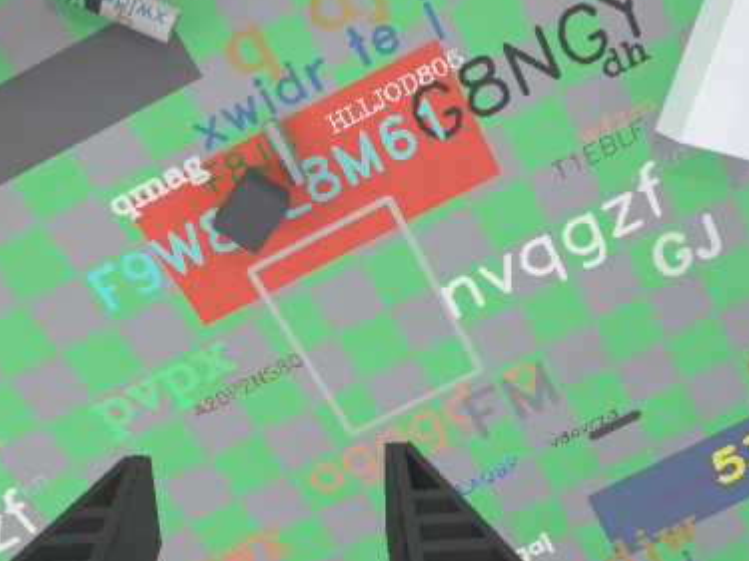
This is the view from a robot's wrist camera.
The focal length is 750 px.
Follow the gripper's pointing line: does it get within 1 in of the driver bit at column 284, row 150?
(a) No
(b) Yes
(b) Yes

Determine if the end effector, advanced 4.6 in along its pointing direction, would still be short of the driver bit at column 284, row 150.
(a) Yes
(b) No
(a) Yes

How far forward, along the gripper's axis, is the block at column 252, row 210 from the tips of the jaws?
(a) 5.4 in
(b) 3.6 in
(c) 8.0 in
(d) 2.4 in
(c) 8.0 in

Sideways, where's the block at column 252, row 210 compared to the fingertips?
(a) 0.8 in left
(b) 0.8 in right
(a) 0.8 in left

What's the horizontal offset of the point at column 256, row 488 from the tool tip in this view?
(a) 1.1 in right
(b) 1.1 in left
(b) 1.1 in left

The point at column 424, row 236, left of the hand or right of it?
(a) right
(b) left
(a) right

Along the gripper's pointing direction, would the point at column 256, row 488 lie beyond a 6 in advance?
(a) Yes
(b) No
(a) Yes

